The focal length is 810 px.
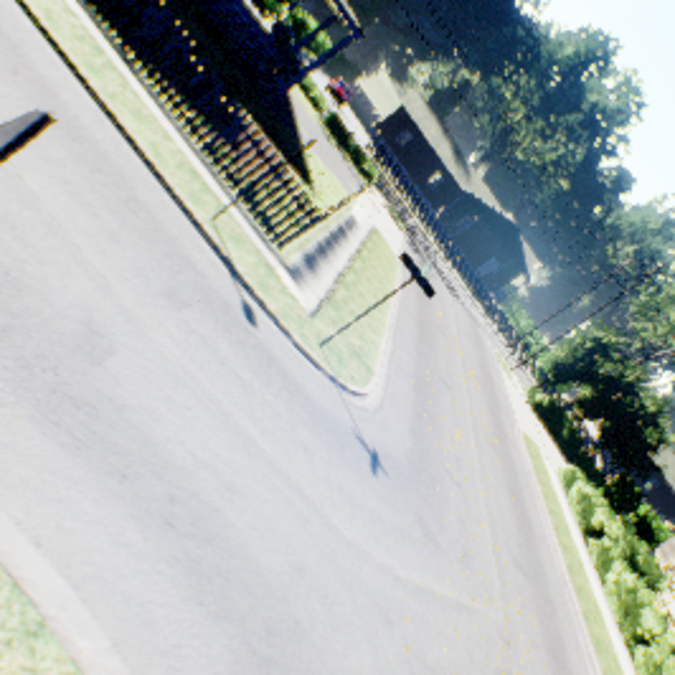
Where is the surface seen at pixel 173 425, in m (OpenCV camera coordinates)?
(-1.68, 0.94, 9.02)

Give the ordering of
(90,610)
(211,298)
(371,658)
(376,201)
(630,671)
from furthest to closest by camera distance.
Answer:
(376,201) → (630,671) → (211,298) → (371,658) → (90,610)

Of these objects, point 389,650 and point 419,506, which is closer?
point 389,650

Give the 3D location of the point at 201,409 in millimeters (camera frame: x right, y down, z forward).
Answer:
(-1518, 848, 9812)

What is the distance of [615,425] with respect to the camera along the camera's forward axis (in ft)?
164

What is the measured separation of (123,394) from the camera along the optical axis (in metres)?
8.55

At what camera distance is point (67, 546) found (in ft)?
21.0

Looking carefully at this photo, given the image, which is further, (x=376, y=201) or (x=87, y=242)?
(x=376, y=201)

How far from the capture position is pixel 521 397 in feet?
153

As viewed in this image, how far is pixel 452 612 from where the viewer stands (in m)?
12.7

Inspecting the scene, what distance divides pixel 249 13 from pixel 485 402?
20417 mm

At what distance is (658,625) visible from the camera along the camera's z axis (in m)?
24.2

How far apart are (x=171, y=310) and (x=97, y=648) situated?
5.59m

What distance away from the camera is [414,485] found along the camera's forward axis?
15.5 m

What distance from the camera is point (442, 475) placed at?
17999 millimetres

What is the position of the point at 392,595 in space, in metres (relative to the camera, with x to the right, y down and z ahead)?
(0.80, 3.52, 11.08)

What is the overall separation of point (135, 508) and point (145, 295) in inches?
149

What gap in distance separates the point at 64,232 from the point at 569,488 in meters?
30.4

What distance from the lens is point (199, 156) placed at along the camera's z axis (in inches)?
666

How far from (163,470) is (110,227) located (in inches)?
160

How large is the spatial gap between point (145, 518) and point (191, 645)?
1.21m

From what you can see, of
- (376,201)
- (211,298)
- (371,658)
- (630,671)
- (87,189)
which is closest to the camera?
(371,658)

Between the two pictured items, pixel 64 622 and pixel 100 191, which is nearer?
pixel 64 622
